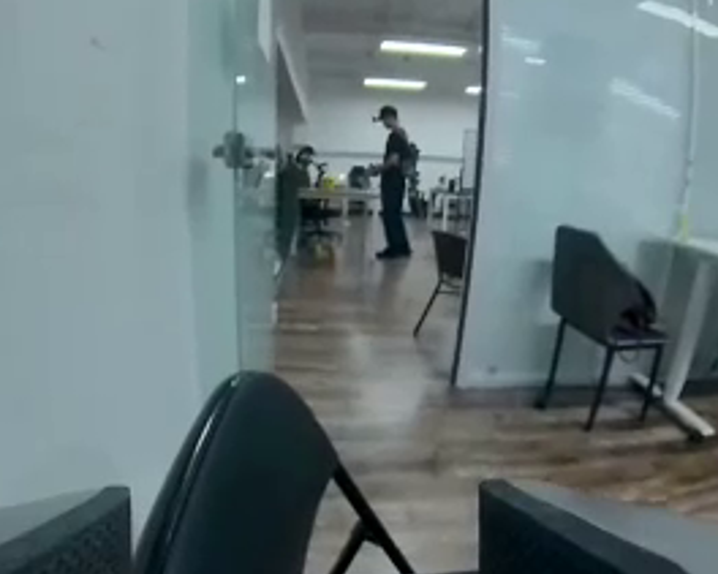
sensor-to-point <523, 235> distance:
5.9 feet
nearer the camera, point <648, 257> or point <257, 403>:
Point <257, 403>
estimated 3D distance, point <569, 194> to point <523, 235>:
0.9 feet
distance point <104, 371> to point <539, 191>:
5.9 feet
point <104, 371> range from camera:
1.6 feet
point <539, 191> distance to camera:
5.8 feet
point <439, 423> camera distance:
5.5 feet
